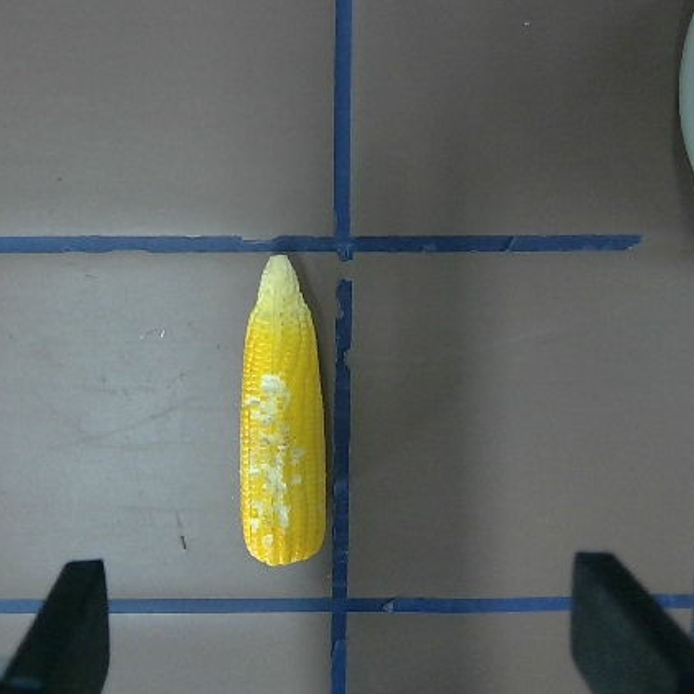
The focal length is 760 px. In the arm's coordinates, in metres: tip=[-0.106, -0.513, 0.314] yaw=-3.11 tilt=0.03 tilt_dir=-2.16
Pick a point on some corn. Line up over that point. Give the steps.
Corn: pixel (282, 410)
Where the gripper would land: (291, 355)
Gap right in the picture ≈ -0.006 m
Gap up in the picture ≈ -0.031 m
Picture right, in the arm's axes = (cos(yaw), sin(yaw)) = (cos(-3.11), sin(-3.11)) = (-1.000, -0.032)
Picture up, in the arm's axes = (-sin(yaw), cos(yaw)) = (0.032, -1.000)
Move = gap right × picture right + gap up × picture up = -0.006 × (-1.000, -0.032) + (-0.031) × (0.032, -1.000) = (0.005, 0.031) m
Goal = tip + move = (-0.106, -0.513) + (0.005, 0.031) = (-0.101, -0.482) m
Distance to move = √(0.005² + 0.031²) = 0.031 m
Lined up before the move (within 0.02 m)? 0.031 ≥ 0.02, so no
